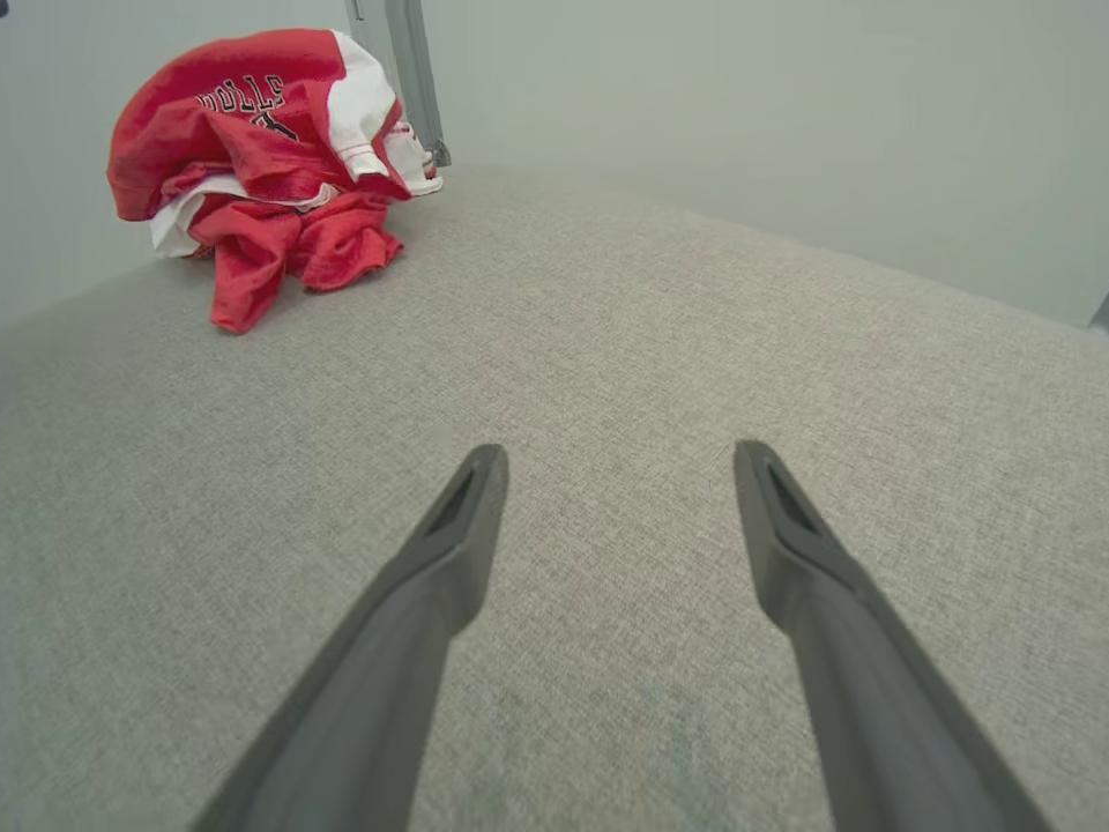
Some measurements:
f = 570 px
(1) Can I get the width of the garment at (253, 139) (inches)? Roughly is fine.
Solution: 7 inches
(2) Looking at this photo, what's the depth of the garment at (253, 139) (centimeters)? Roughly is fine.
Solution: 31 centimeters
